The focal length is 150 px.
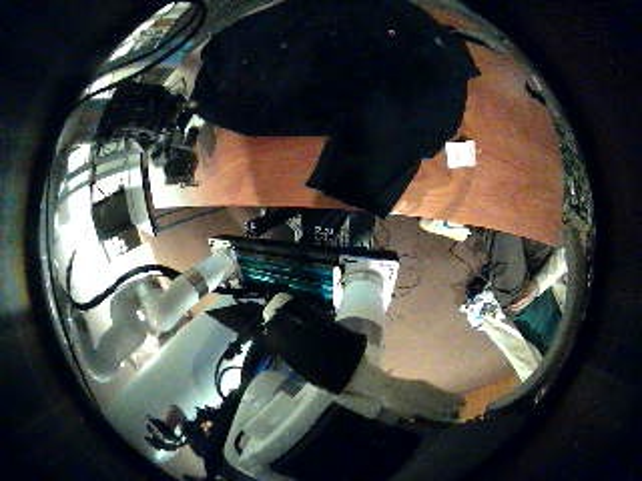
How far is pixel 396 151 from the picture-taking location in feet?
0.58

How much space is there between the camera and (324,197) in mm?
245

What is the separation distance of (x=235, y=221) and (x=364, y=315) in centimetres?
146.9

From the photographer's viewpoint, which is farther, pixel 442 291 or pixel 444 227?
pixel 442 291

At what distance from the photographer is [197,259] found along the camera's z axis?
2033mm

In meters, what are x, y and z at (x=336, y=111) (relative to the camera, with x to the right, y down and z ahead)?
(0.030, -0.184, 0.181)

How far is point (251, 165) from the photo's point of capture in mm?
266

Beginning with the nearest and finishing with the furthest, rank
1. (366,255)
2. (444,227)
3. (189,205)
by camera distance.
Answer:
1. (366,255)
2. (189,205)
3. (444,227)

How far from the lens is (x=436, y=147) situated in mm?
152

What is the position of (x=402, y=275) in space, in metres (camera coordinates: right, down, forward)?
(0.666, 0.301, 1.044)

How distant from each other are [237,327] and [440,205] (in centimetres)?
52.9

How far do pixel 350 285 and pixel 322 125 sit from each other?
12.09 inches

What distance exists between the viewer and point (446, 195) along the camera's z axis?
0.572 ft

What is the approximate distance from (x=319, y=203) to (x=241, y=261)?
1.177 feet

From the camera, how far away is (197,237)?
178.2 cm

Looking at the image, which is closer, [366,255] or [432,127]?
[432,127]

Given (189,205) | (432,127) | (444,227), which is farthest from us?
(444,227)

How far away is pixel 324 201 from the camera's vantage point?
0.25 metres

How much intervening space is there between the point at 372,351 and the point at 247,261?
41.9 centimetres

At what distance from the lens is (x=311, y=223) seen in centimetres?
74.0

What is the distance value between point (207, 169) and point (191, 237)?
2.22 metres

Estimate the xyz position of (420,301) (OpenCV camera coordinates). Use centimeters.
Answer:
(88.3, 55.0, 105.2)

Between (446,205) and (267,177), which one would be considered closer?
(446,205)
